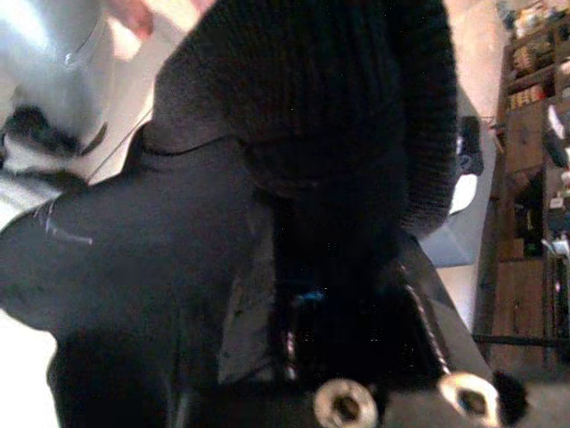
**Question:** What's the distance to the surface at [386, 288] from the camera position?
a: 6.4 cm
b: 9.8 cm
c: 4.1 cm
d: 15.1 cm
**Answer:** a: 6.4 cm

**Question:** how far is it the surface at [386, 288] to the surface at [230, 415]
a: 13.2 cm
b: 1.7 cm
c: 6.7 cm
d: 3.4 cm
**Answer:** d: 3.4 cm

**Question:** What's the camera's distance to the surface at [230, 415]?
a: 5.6 cm
b: 12.2 cm
**Answer:** a: 5.6 cm

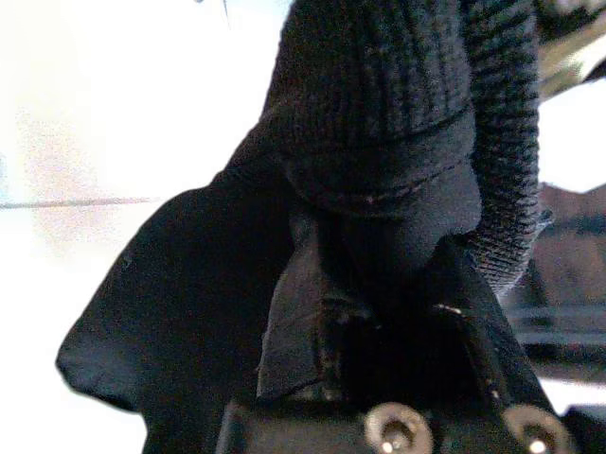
**Question:** What's the distance to the surface at [389, 292] from the camera position?
a: 6.6 cm
b: 3.7 cm
c: 11.7 cm
d: 20.9 cm
**Answer:** a: 6.6 cm

**Question:** how far is it the surface at [423, 225] to the surface at [488, 88]
a: 5.4 cm
b: 11.4 cm
c: 2.5 cm
**Answer:** c: 2.5 cm

**Question:** What's the camera's distance to the surface at [527, 434]?
a: 2.7 cm
b: 5.4 cm
c: 0.7 cm
d: 1.3 cm
**Answer:** b: 5.4 cm

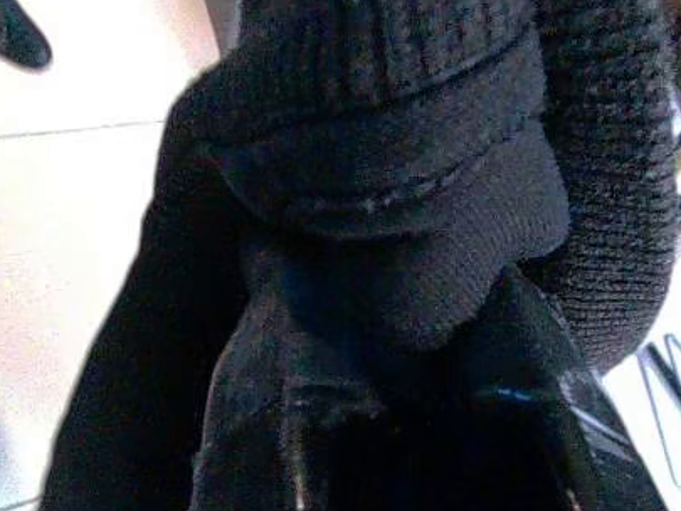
**Question:** What's the distance to the surface at [251, 326] from the camera position?
a: 2.1 cm
b: 7.1 cm
c: 1.1 cm
d: 3.8 cm
**Answer:** b: 7.1 cm

**Question:** how far is it the surface at [47, 226] to the surface at [242, 350]
a: 301.8 cm
b: 160.8 cm
c: 85.7 cm
**Answer:** c: 85.7 cm

**Question:** What's the camera's distance to the surface at [666, 436]?
a: 47.2 cm
b: 101.5 cm
**Answer:** b: 101.5 cm

